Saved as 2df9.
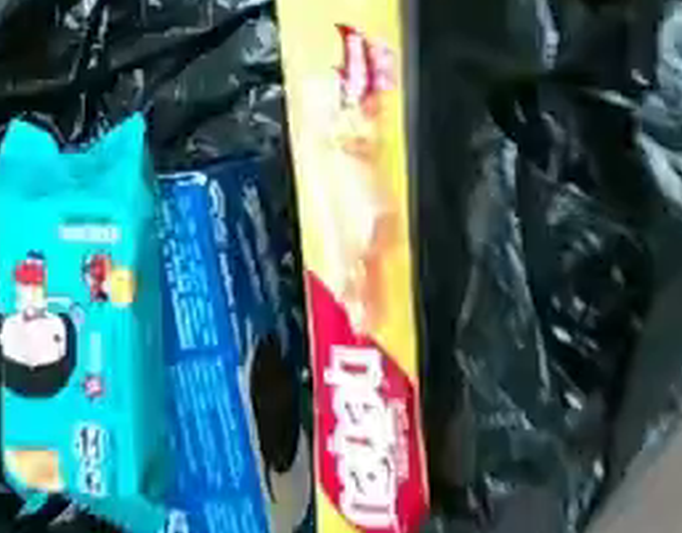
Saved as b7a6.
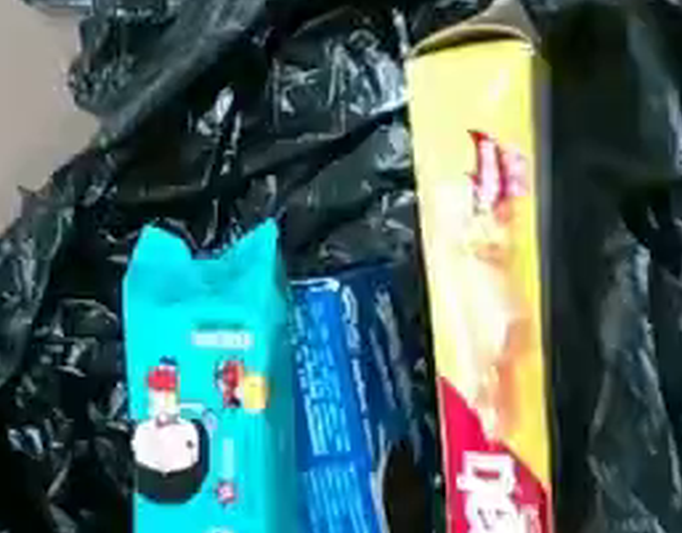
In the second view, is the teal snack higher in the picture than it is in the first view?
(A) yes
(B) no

(B) no

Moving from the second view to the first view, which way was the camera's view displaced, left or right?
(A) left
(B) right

(B) right

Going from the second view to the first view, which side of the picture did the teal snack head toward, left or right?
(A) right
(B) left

(B) left

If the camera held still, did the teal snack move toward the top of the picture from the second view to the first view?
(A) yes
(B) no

(A) yes

